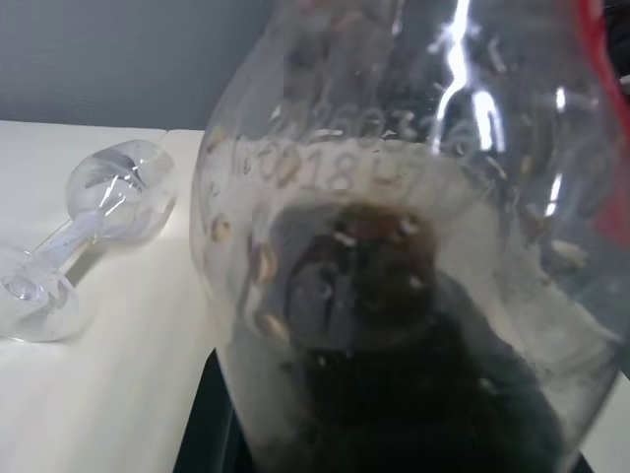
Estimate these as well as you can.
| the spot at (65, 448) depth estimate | 16.9 cm. |
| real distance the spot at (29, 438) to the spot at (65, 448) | 1.9 cm. |
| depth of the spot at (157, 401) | 19.2 cm. |
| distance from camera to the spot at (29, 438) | 17.2 cm. |
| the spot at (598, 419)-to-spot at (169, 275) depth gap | 7.9 cm. |
